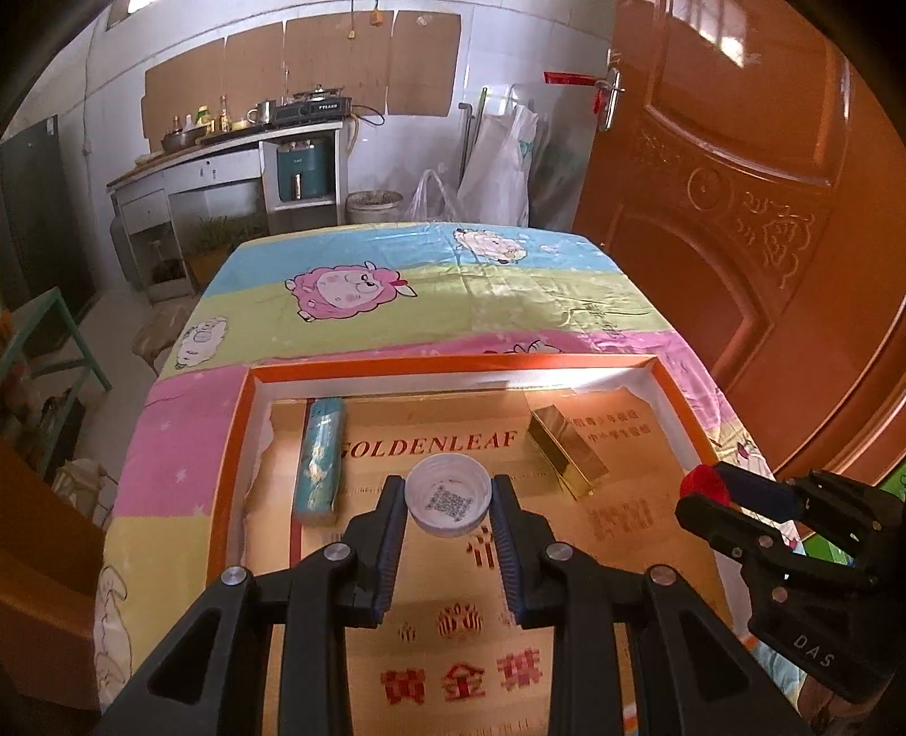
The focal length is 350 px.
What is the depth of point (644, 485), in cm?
19.7
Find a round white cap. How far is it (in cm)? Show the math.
Pixel: (449, 496)
Edge pixels: (448, 453), (448, 537)
Size in pixels = 537 − 453 = 84 px
Real size ≈ 3.1 cm
Distance = focal length × real size / size in pixels = 350 × 3.1 / 84 = 12.9 cm
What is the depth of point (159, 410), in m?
0.200
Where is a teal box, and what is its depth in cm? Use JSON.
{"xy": [320, 459], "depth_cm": 17.7}
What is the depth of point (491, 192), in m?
1.130
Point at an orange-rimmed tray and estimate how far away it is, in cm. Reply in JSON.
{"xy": [453, 363], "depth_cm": 22.1}
